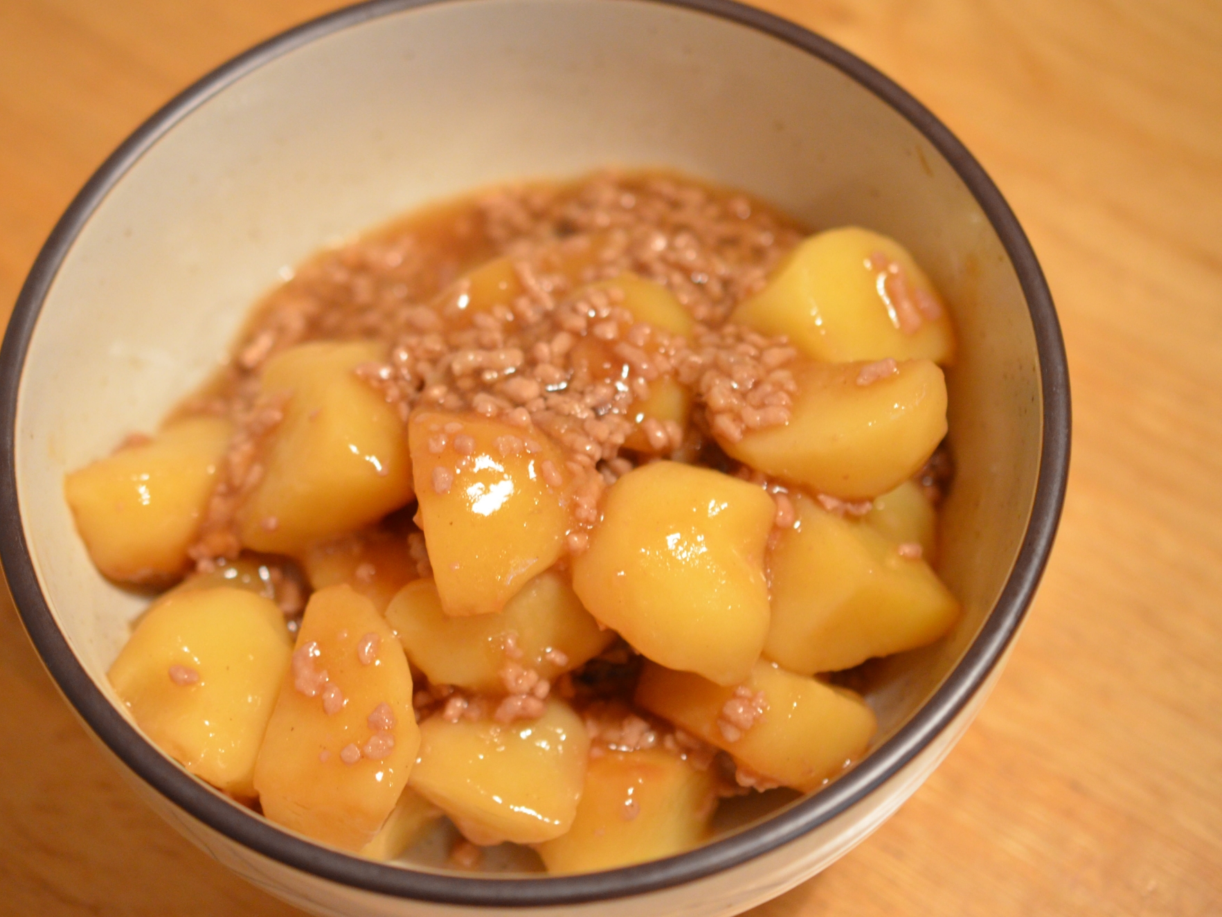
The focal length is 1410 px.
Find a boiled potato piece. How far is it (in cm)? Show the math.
Position in the image: (338, 724)
Endpoints: (325, 841), (355, 591)
Size in pixels = sqrt((355 - 325)^2 + (841 - 591)^2) = 252 px
Physical size ≈ 3.2 cm
Depth = focal length * physical size / size in pixels = 1410 * 3.2 / 252 = 17.9 cm
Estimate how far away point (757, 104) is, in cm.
24.3
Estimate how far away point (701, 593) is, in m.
0.181
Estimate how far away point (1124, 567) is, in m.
0.223
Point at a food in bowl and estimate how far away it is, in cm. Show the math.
Position in the image: (536, 525)
Endpoints: (114, 663), (945, 393)
Size in pixels = sqrt((945 - 114)^2 + (663 - 393)^2) = 874 px
Physical size ≈ 12.1 cm
Depth = focal length * physical size / size in pixels = 1410 * 12.1 / 874 = 19.5 cm
